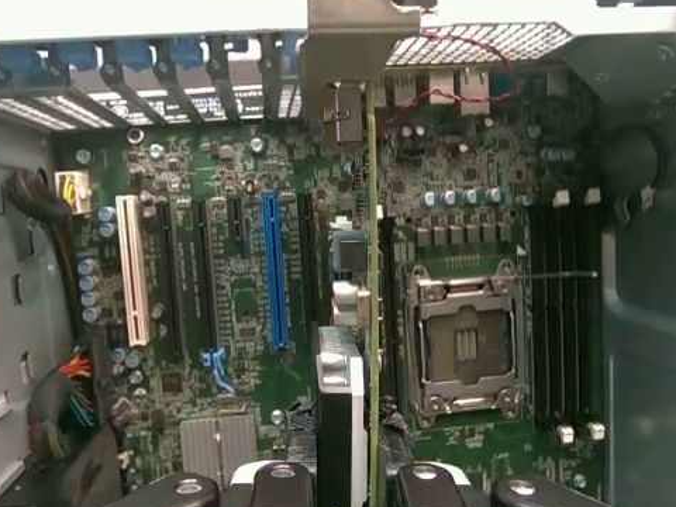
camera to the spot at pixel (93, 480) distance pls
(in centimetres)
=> 26.8 cm
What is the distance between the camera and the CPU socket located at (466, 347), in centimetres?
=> 34.9 cm
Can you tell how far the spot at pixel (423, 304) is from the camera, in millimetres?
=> 340 mm
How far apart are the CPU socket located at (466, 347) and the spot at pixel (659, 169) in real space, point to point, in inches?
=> 5.8 in
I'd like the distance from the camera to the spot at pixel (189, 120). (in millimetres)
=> 314 mm
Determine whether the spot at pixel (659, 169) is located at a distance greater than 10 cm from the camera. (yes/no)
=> Yes
